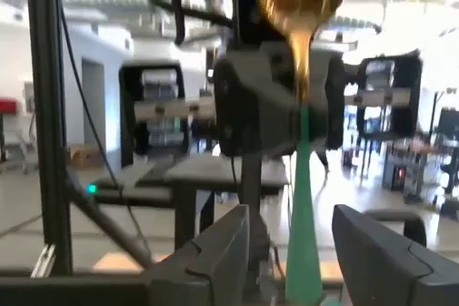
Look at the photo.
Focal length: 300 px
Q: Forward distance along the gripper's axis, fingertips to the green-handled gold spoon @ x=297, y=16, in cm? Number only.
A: 9.6
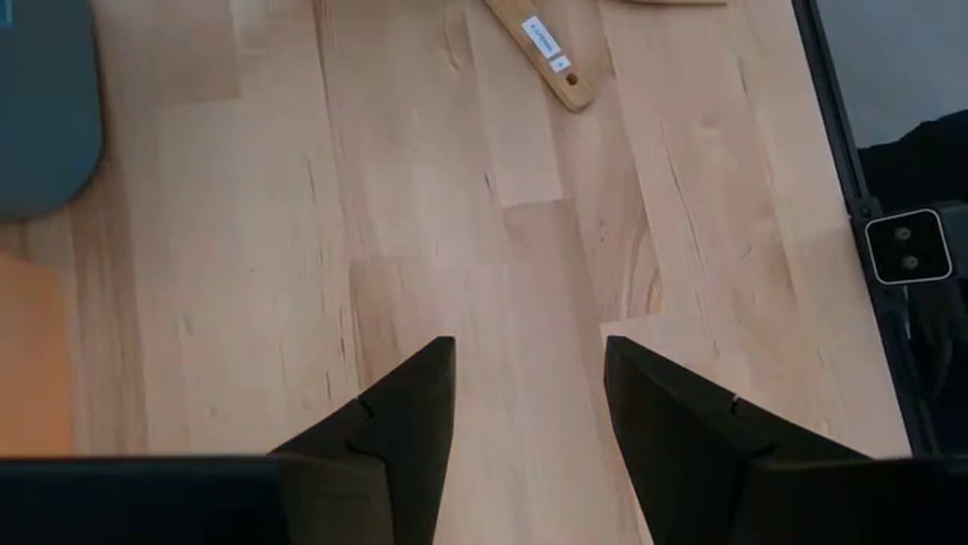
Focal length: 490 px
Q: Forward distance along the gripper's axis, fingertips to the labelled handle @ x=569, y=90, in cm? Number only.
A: 23.0
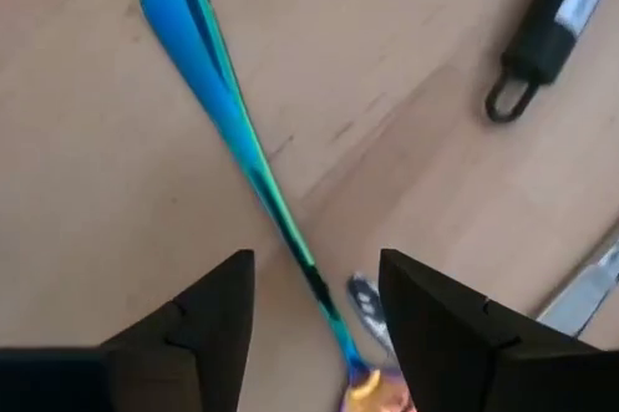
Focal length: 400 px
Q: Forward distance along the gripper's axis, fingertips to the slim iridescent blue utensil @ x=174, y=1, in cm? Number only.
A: 3.1
